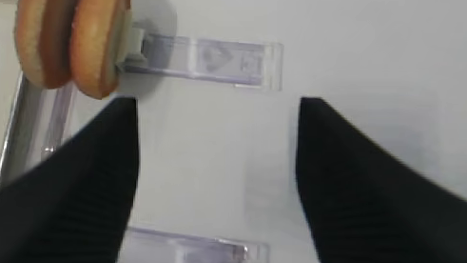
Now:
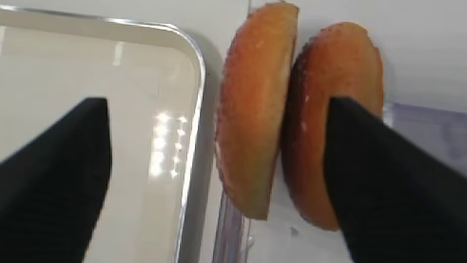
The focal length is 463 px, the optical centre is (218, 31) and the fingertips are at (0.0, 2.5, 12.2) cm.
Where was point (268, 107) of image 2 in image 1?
[36, 2]
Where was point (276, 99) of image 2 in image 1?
out of view
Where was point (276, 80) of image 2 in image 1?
out of view
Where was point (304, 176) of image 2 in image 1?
[73, 61]
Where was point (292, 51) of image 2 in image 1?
out of view
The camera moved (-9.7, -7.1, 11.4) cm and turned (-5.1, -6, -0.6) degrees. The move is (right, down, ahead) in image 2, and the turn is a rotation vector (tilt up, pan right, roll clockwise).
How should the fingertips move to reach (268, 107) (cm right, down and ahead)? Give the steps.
In image 1: (36, 2)
Lens distortion: small
Corrected for the turn = (36, 2) rotated by (5.1, 6, 0.6) degrees = (89, -40)
Parallax in x = 89 - 268 = -179 px
Pixels from centre = 89 - 218 = -129 px
Depth = (focal length * move right - pixels from centre * move ahead) / parallax = (463 * (-9.7) - (-129) * 11.4) / (-179) = (-4491.1 - (-1470.6)) / (-179) = -3020.5 / (-179) = 16.9 cm
Right of the camera = (x - centre x) * depth / focal length = (268 - 218) * 16.9 / 463 = 1.8 cm
Down from the camera = (y - centre y) * depth / focal length = (107 - 31) * 16.9 / 463 = 2.8 cm
From the fingertips = (right, down, depth) - fingertips = (1.8, 2.8, 16.9) - (0.0, 2.5, 12.2) = (1.8, 0.3, 4.7) cm
Between the fingers? no
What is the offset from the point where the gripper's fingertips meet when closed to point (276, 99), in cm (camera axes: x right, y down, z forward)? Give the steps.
In image 1: out of view, so can't triangulate
Depth by eye: about 16.8 cm
Right of the camera = (x - centre x) * depth / focal length = (276 - 218) * 16.8 / 463 = 2.1 cm
Down from the camera = (y - centre y) * depth / focal length = (99 - 31) * 16.8 / 463 = 2.5 cm
From the fingertips = (right, down, depth) - fingertips = (2.1, 2.5, 16.8) - (0.0, 2.5, 12.2) = (2.1, 0.0, 4.6) cm
Between the fingers? no
